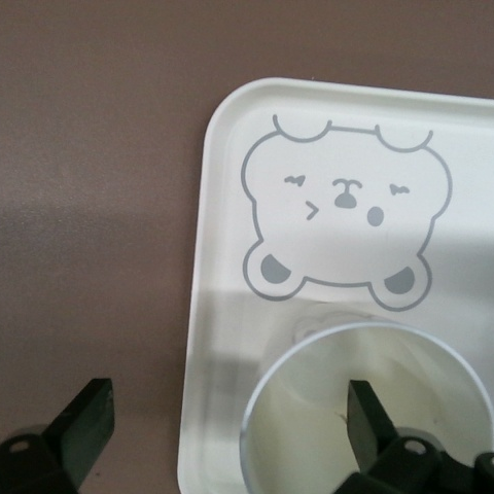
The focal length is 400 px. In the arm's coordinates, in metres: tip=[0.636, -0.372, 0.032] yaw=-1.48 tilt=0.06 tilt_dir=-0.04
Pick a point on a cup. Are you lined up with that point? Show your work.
Cup: pixel (296, 450)
Where the gripper would land: (234, 373)
Gap right in the picture ≈ 0.029 m
Gap up in the picture ≈ -0.030 m
Picture right, in the arm's axes = (cos(yaw), sin(yaw)) = (cos(-1.48), sin(-1.48)) = (0.091, -0.996)
Picture up, in the arm's axes = (-sin(yaw), cos(yaw)) = (0.996, 0.091)
Move = gap right × picture right + gap up × picture up = 0.029 × (0.091, -0.996) + (-0.030) × (0.996, 0.091) = (-0.027, -0.032) m
Goal = tip + move = (0.636, -0.372) + (-0.027, -0.032) = (0.609, -0.404) m
Distance to move = √((-0.027)² + (-0.032)²) = 0.042 m
Lined up (within 0.02 m)? 0.042 ≥ 0.02, so no
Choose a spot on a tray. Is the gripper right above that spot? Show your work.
Tray: pixel (422, 210)
Where the gripper would land: (234, 373)
Gap right in the picture ≈ 0.096 m
Gap up in the picture ≈ 0.080 m
Picture right, in the arm's axes = (cos(yaw), sin(yaw)) = (cos(-1.48), sin(-1.48)) = (0.091, -0.996)
Picture up, in the arm's axes = (-sin(yaw), cos(yaw)) = (0.996, 0.091)
Move = gap right × picture right + gap up × picture up = 0.096 × (0.091, -0.996) + 0.080 × (0.996, 0.091) = (0.088, -0.088) m
Goal = tip + move = (0.636, -0.372) + (0.088, -0.088) = (0.724, -0.460) m
Distance to move = √(0.088² + (-0.088)²) = 0.124 m
Lined up (within 0.02 m)? 0.124 ≥ 0.02, so no
